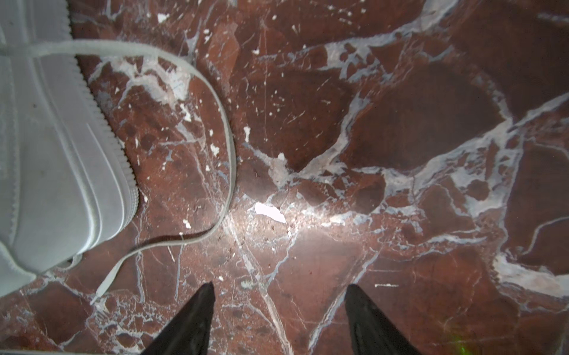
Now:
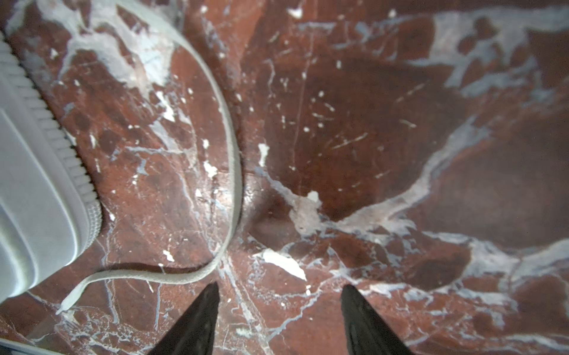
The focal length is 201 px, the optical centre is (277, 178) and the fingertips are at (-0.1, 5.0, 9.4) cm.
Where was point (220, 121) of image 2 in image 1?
[219, 117]
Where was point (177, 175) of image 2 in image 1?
[193, 158]
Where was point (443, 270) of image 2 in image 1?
[372, 195]
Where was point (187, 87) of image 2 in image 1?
[198, 99]
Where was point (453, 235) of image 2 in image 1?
[370, 167]
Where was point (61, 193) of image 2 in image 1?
[116, 176]
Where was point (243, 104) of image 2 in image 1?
[232, 104]
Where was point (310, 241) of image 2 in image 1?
[284, 191]
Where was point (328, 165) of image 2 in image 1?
[286, 134]
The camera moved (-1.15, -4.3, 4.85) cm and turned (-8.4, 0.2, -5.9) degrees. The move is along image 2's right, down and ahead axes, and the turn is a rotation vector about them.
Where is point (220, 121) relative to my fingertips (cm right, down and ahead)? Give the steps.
Match in image 1: (219, 117)
Lens distortion: small
Corrected for the turn = (219, 117) rotated by (8.4, -0.2, 5.9) degrees = (223, 77)
Shift in y = 77 - 121 = -44 px
Pixels from centre = 77 - 178 = -101 px
Depth = (focal length · move down - pixels from centre · move ahead) / shift = (201 · (-4.3) - (-101) · 4.85) / (-44) = (-864.3 - (-489.85)) / (-44) = -374.45 / (-44) = 8.5 cm
Right of the camera = (x - centre x) · depth / focal length = (220 - 277) · 8.5 / 201 = -2.4 cm
Down from the camera = (y - centre y) · depth / focal length = (121 - 178) · 8.5 / 201 = -2.4 cm
From the fingertips = (right, down, depth) - fingertips = (-2.4, -2.4, 8.5) - (-0.1, 5.0, 9.4) = (-2.3, -7.4, -0.9) cm
Is that point where the fingertips would close? no
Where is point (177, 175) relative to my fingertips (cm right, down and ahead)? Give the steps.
Match in image 1: (193, 158)
Lens distortion: small
Corrected for the turn = (193, 158) rotated by (8.4, -0.2, 5.9) degrees = (194, 119)
Shift in y = 119 - 175 = -56 px
Pixels from centre = 119 - 178 = -59 px
Depth = (focal length · move down - pixels from centre · move ahead) / shift = (201 · (-4.3) - (-59) · 4.85) / (-56) = (-864.3 - (-286.15)) / (-56) = -578.15 / (-56) = 10.3 cm
Right of the camera = (x - centre x) · depth / focal length = (177 - 277) · 10.3 / 201 = -5.1 cm
Down from the camera = (y - centre y) · depth / focal length = (175 - 178) · 10.3 / 201 = -0.2 cm
From the fingertips = (right, down, depth) - fingertips = (-5.1, -0.2, 10.3) - (-0.1, 5.0, 9.4) = (-5.0, -5.2, 0.9) cm
Is that point where the fingertips would close? no
